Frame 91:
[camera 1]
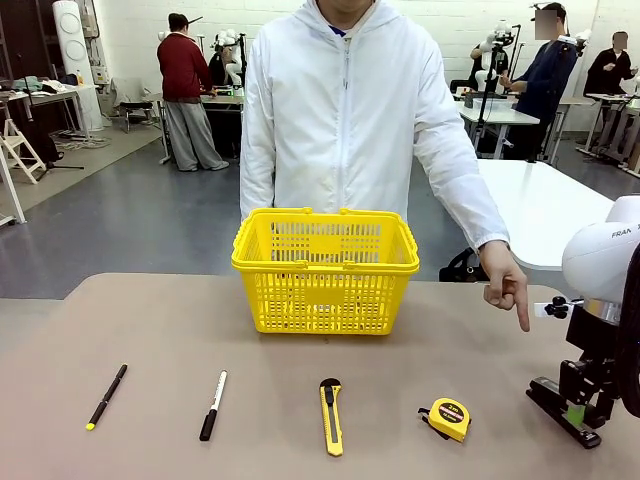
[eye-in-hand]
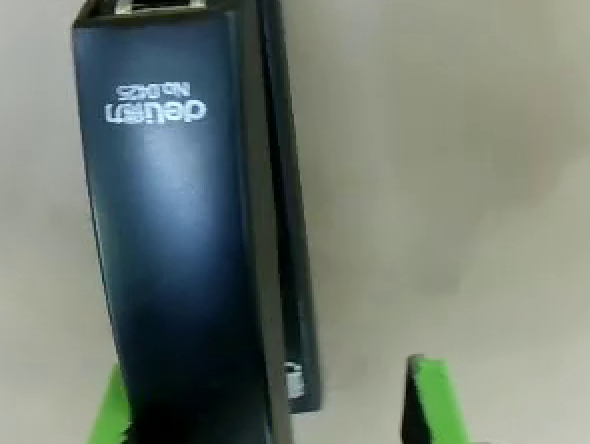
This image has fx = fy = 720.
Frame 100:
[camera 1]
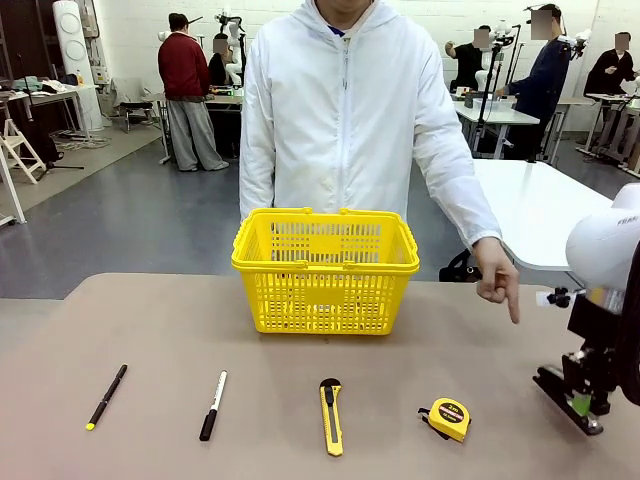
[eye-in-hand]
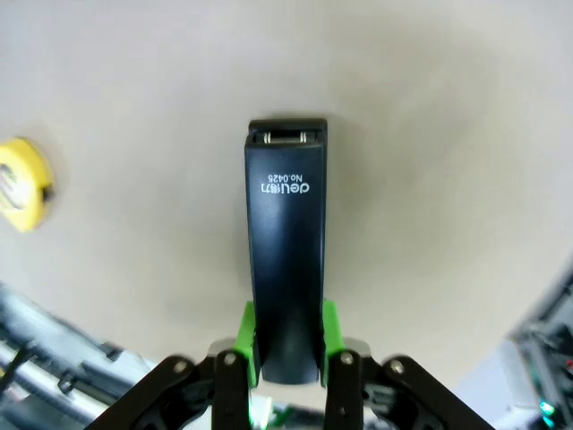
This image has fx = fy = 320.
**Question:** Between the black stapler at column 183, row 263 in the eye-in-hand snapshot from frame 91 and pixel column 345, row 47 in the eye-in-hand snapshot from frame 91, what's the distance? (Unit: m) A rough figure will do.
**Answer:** 0.05 m

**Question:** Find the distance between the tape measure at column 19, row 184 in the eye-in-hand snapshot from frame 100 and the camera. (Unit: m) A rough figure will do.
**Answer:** 0.16 m

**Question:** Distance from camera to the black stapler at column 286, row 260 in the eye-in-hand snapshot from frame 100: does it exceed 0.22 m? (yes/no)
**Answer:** No

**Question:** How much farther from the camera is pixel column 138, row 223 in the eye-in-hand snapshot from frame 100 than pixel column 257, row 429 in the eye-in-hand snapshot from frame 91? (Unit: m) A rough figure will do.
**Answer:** 0.06 m

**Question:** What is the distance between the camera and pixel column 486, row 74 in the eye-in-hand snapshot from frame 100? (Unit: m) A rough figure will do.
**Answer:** 0.12 m

